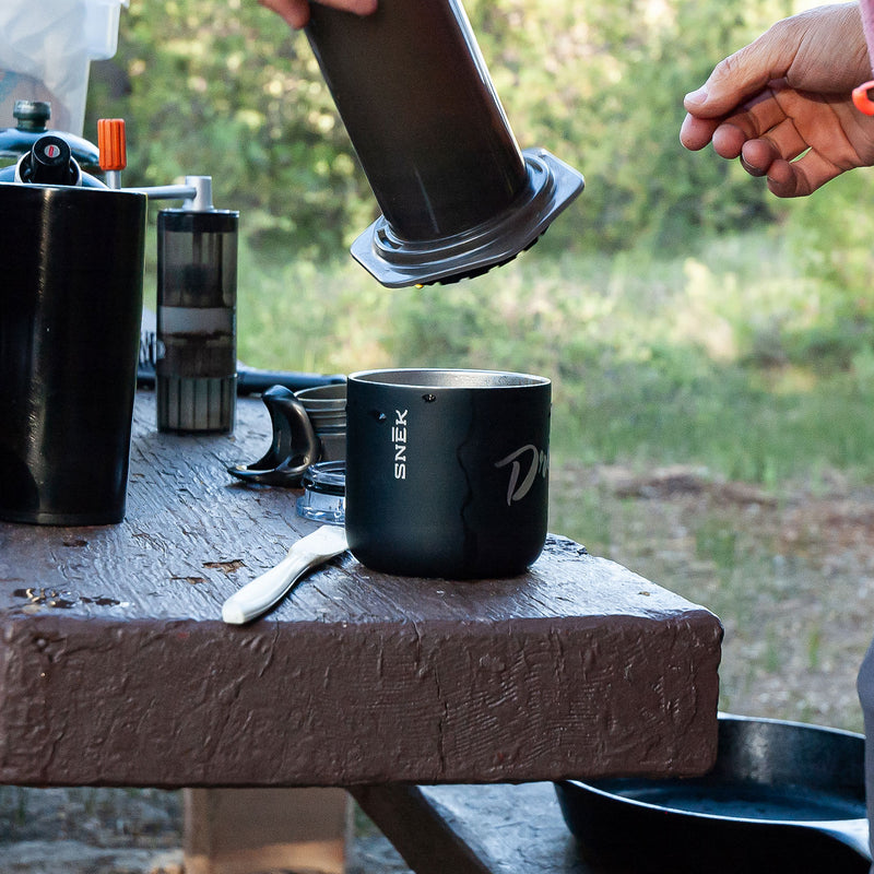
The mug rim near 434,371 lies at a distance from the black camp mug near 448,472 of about 9.0 cm.
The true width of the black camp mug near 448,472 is 8.8 cm.
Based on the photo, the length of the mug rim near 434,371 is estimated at 9.0 cm.
